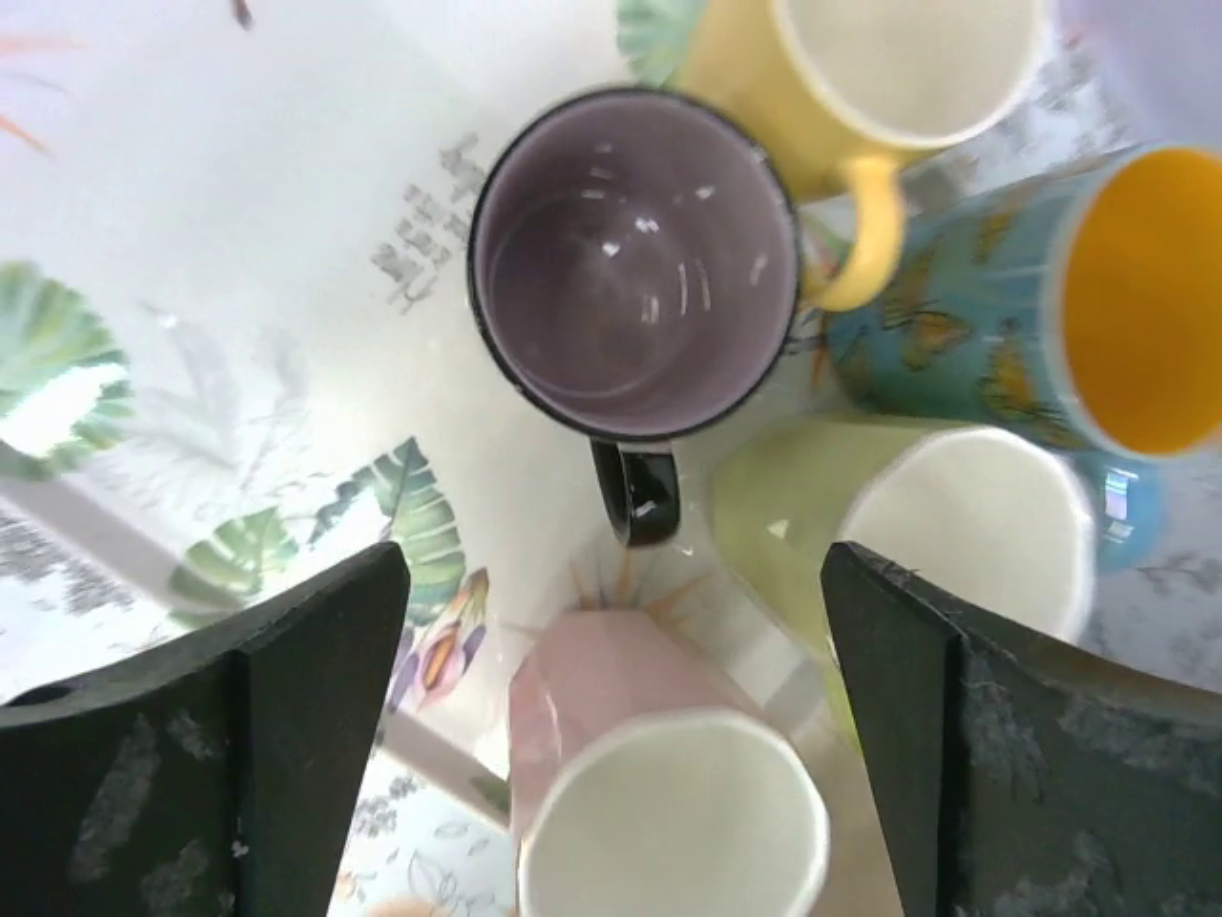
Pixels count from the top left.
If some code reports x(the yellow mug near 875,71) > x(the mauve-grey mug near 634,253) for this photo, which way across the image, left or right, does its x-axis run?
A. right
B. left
A.
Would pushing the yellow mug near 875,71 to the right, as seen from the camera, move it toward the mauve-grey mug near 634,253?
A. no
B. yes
A.
